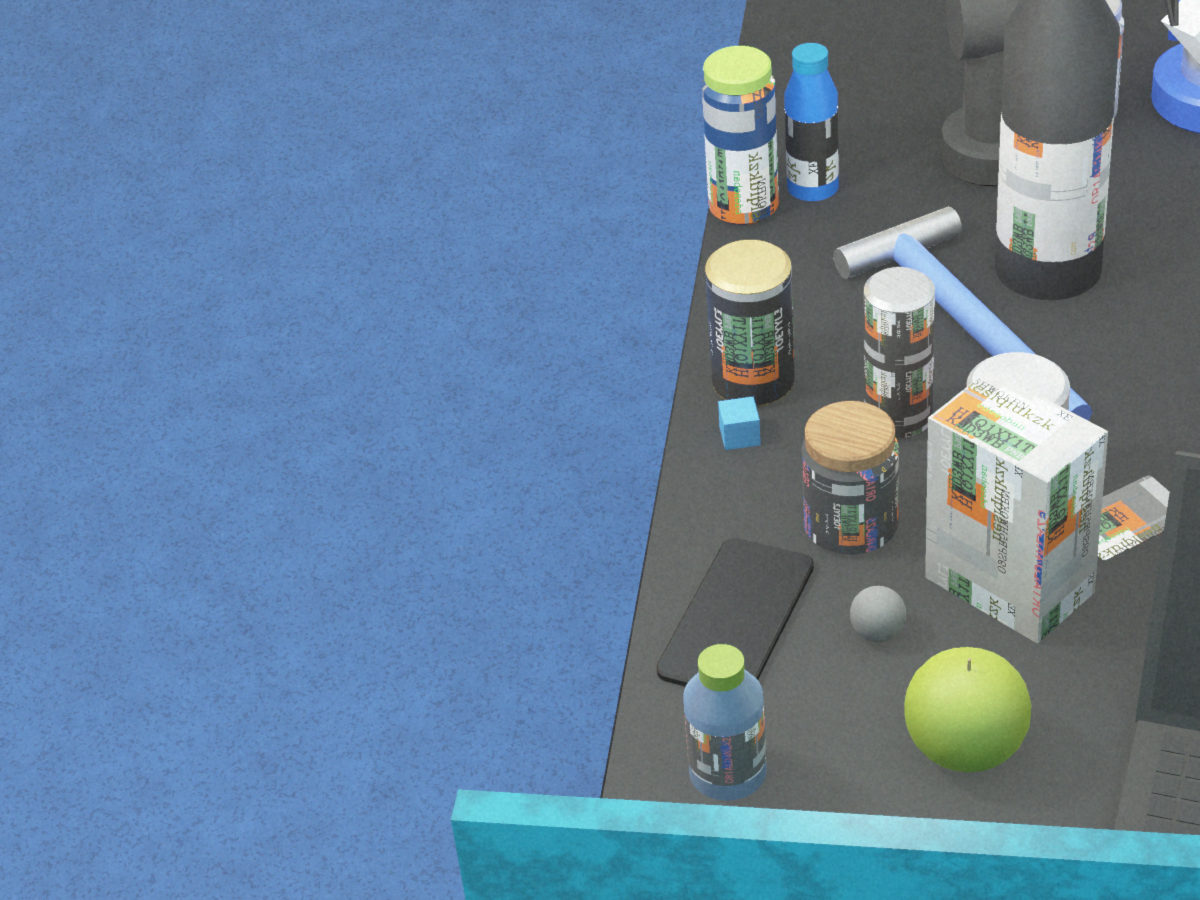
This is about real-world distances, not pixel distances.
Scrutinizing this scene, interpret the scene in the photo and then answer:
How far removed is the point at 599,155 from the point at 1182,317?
146.7cm

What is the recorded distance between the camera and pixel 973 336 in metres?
1.959

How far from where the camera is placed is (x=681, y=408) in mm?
1935

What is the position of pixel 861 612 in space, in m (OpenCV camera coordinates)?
(0.184, 0.114, 1.709)

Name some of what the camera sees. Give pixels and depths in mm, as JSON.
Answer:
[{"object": "can", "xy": [900, 347], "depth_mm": 1821}, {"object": "jar", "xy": [740, 135], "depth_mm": 2040}]

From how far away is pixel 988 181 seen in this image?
2116mm

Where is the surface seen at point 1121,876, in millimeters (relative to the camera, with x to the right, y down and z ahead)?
(253, 207, 1179)

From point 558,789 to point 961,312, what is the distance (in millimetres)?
776

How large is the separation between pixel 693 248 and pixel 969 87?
42.76 inches

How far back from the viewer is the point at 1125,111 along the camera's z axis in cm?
219.2

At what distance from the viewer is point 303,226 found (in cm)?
325.8

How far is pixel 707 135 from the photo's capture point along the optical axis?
2062 mm

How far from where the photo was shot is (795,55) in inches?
80.74

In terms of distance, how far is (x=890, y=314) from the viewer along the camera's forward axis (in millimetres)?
1802

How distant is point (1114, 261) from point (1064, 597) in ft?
1.391

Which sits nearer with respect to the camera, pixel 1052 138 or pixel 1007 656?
pixel 1007 656

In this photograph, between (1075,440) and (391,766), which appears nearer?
(1075,440)

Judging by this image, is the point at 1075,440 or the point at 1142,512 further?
the point at 1142,512
